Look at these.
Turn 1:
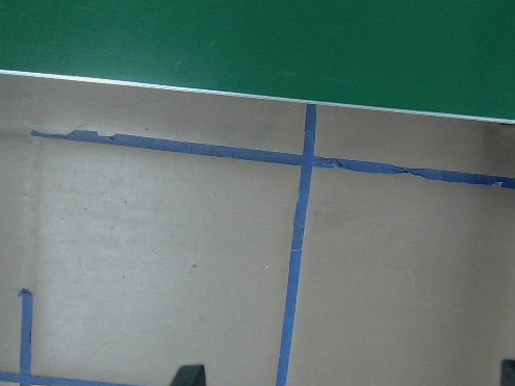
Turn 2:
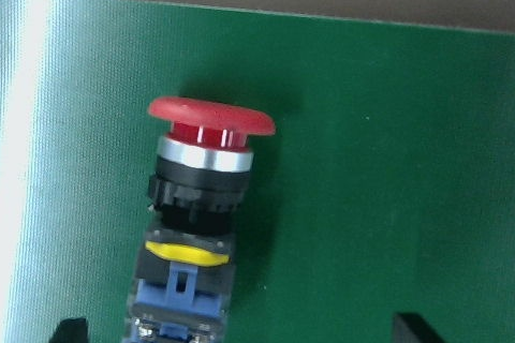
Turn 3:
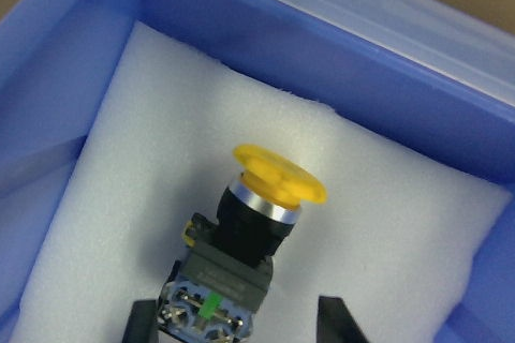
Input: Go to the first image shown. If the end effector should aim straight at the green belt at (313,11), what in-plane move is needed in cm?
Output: 1.3 cm to the left, 17.6 cm up
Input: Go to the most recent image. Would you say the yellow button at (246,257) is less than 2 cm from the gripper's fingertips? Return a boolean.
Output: False
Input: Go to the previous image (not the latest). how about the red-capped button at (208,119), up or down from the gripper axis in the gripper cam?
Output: Up
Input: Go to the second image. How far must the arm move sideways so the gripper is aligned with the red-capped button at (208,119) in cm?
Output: 1.0 cm to the left
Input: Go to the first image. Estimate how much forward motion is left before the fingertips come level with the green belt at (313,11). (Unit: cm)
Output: Around 21.0 cm
